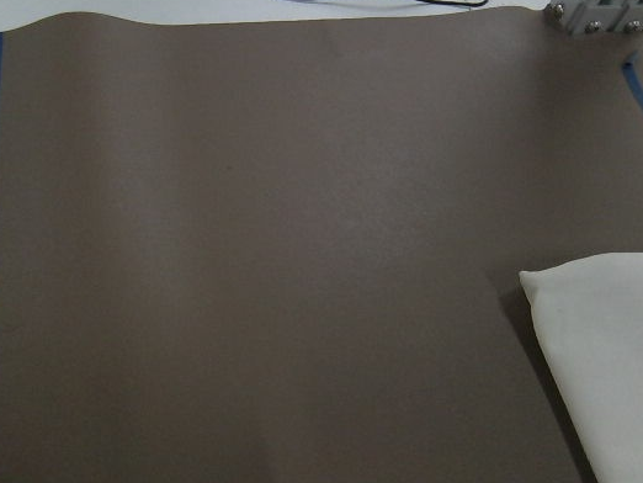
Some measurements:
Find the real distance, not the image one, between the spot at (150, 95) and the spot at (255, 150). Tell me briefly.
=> Around 0.070 m.
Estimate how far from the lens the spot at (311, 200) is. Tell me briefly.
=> Around 0.302 m.
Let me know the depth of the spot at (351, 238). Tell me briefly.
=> Somewhere near 0.294 m.
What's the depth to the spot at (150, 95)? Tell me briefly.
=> The spot at (150, 95) sits about 0.323 m away.
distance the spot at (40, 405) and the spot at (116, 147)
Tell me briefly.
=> Just about 0.138 m.
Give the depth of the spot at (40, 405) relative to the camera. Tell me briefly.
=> 0.225 m, roughly.
